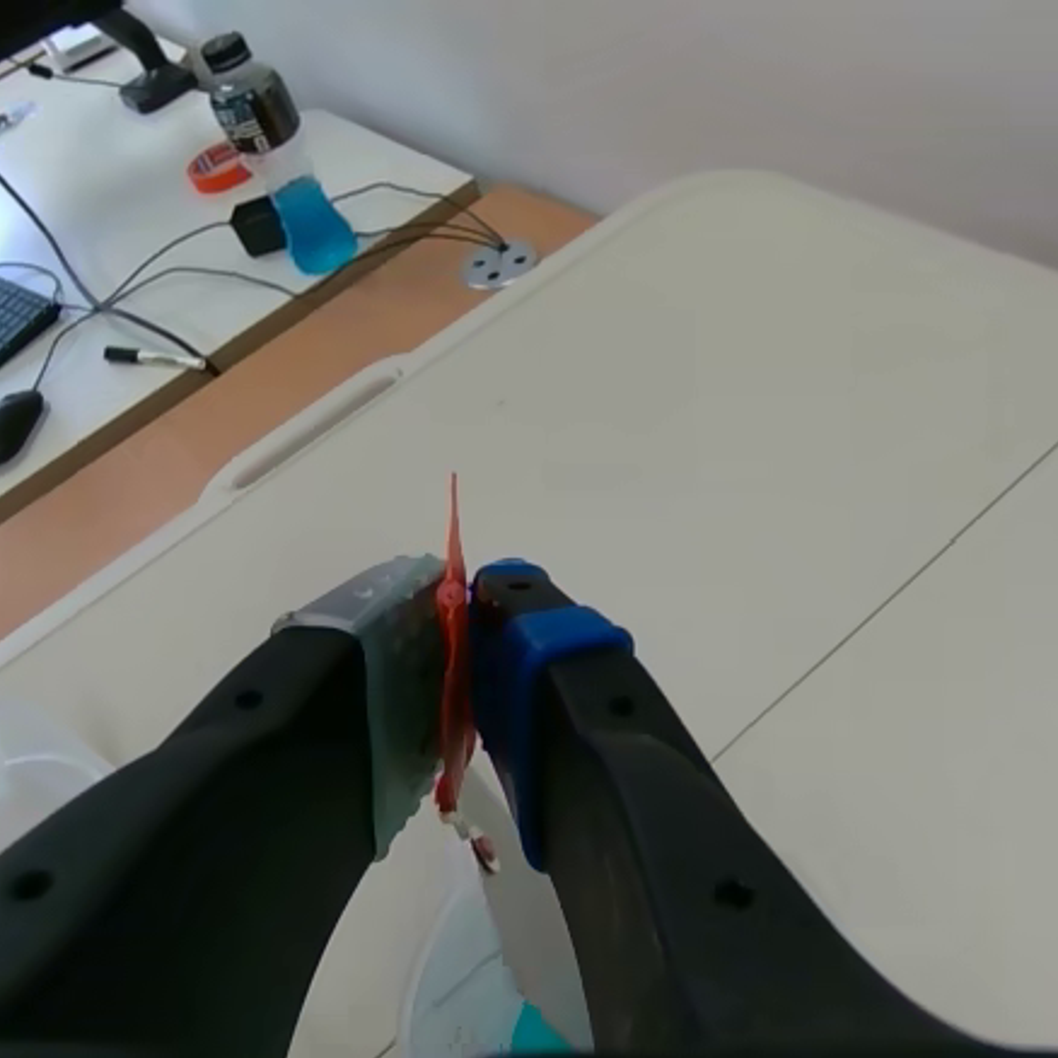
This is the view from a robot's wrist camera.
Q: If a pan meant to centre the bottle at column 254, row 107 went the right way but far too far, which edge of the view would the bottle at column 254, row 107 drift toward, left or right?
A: Right
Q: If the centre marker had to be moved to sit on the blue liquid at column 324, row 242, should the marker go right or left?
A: Left
